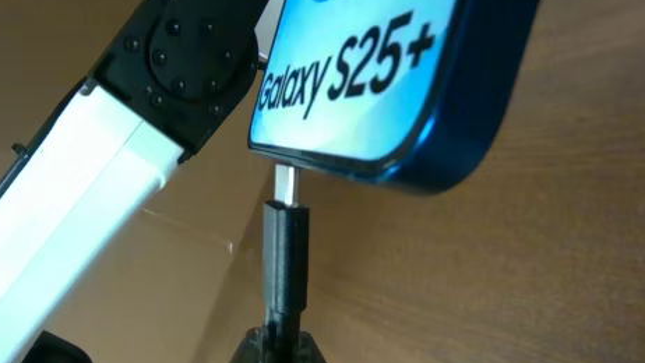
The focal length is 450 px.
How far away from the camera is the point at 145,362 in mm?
914

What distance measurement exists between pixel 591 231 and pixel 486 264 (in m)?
0.09

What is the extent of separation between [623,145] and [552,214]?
0.07 m

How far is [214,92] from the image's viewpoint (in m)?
0.20

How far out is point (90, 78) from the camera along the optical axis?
0.627 feet

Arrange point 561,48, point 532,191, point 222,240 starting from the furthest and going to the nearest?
1. point 222,240
2. point 561,48
3. point 532,191

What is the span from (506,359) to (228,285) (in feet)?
2.26

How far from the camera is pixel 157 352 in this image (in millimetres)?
922

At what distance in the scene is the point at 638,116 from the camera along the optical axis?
1.074ft

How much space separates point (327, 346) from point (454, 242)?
0.681 ft

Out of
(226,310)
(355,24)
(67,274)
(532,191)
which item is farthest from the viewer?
(226,310)

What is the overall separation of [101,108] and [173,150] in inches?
1.45

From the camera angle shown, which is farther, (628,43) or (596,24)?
(596,24)

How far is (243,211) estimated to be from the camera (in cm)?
99.0

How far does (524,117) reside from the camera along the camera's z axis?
0.42m

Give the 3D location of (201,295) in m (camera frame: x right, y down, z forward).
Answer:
(-0.261, 0.245, 0.955)

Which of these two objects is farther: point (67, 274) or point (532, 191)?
point (532, 191)

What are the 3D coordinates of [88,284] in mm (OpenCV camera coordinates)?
(-473, 208, 877)

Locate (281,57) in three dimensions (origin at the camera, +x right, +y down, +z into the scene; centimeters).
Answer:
(-0.9, -2.7, 9.8)

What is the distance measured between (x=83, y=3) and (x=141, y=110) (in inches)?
34.31

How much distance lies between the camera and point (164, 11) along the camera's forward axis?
18.6cm

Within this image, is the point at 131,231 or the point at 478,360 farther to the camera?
the point at 131,231

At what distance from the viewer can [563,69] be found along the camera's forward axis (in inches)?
15.88
